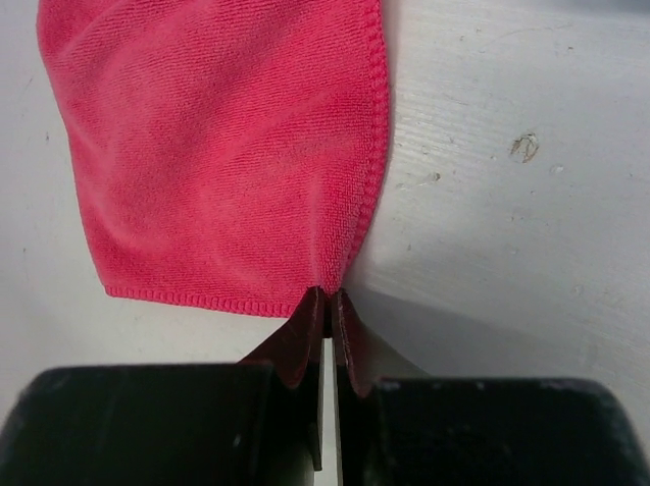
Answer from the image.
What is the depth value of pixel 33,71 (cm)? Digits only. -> 24.3
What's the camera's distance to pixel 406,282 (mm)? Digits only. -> 134
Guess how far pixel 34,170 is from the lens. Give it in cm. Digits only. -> 25.9
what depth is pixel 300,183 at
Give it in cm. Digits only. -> 14.5
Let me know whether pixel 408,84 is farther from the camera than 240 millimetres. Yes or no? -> no
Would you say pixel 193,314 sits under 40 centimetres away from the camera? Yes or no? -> yes
